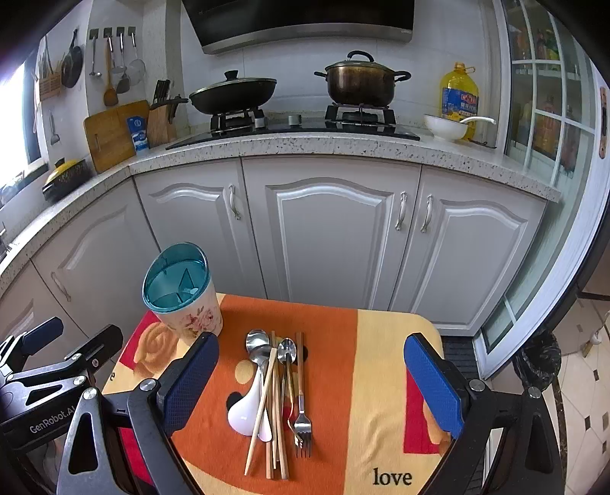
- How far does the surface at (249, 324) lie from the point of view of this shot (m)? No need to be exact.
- approximately 0.41 m
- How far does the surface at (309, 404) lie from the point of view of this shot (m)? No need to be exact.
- approximately 0.29 m
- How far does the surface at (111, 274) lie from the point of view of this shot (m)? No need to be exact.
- approximately 0.59 m
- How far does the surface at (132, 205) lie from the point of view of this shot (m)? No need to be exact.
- approximately 0.64 m
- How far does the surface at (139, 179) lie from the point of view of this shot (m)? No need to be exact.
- approximately 0.61 m
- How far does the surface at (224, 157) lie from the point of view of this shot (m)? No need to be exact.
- approximately 0.52 m
